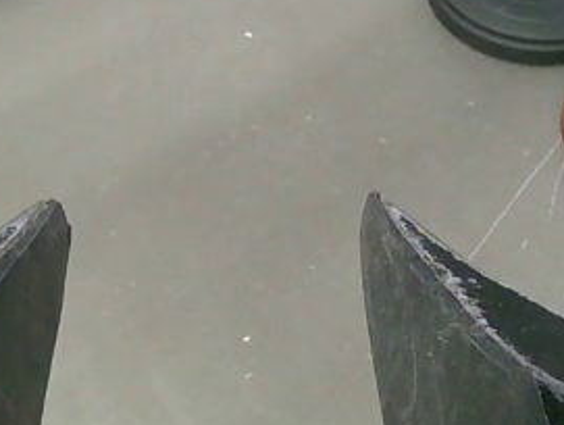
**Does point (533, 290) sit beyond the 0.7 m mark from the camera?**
no

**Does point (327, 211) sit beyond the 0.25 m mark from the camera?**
yes

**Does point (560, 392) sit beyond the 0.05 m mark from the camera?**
yes

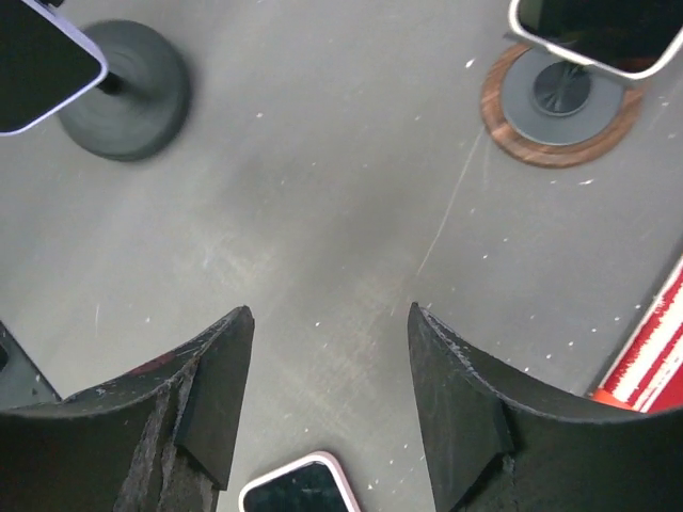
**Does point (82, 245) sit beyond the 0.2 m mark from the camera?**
yes

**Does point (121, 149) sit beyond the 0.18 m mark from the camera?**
yes

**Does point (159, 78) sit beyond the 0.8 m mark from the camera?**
no

